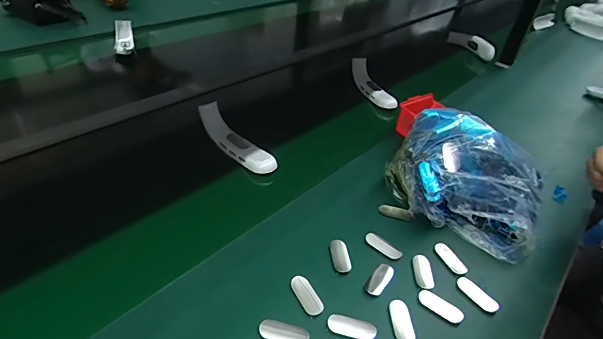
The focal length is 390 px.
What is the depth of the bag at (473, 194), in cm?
68.3
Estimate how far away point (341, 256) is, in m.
0.57
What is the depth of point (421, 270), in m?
0.56
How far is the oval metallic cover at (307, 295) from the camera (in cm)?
51.4
